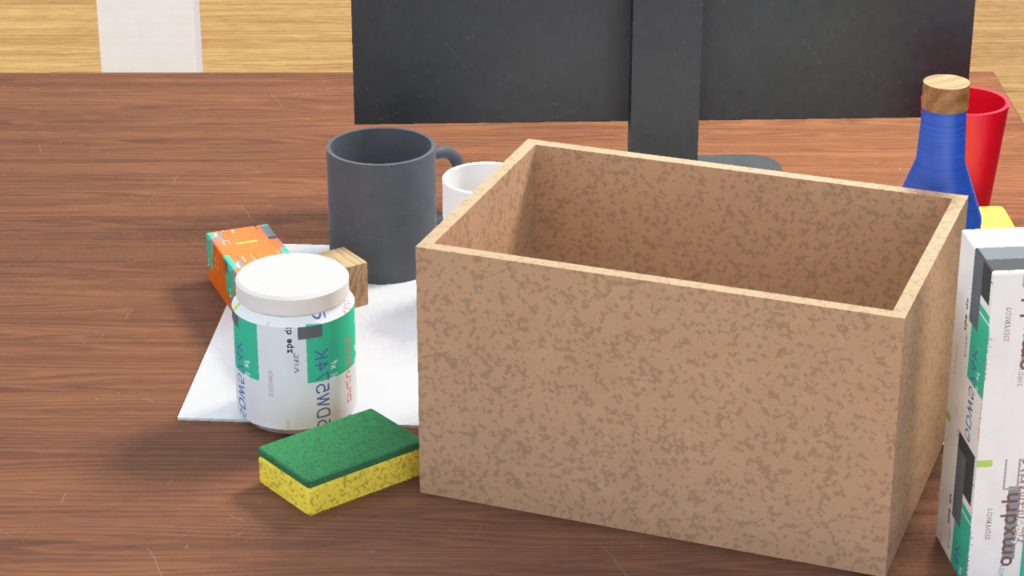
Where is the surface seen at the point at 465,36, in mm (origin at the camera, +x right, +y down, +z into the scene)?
(-38, -202, 1880)

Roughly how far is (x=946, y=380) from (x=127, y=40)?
1882 mm

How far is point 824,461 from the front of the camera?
4.535 feet

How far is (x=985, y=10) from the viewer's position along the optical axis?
539.8cm

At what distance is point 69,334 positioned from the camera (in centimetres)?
171.4

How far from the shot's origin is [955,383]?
1.390 meters

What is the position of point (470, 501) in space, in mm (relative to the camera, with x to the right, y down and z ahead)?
(-27, 135, 1482)

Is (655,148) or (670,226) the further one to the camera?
(655,148)

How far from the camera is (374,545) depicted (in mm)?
1436

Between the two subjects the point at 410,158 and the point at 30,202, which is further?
the point at 30,202

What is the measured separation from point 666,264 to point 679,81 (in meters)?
0.327

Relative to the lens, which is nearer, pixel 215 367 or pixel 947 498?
pixel 947 498

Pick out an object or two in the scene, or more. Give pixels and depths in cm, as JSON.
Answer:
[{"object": "monitor", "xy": [652, 62], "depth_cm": 186.7}, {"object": "mug", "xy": [384, 197], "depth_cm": 176.1}]

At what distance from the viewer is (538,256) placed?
161.8cm

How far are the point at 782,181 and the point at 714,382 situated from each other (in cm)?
20.0

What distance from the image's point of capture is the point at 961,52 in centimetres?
190.1

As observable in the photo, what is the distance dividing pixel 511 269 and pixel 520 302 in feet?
0.070

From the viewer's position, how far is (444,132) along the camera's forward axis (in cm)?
210.2
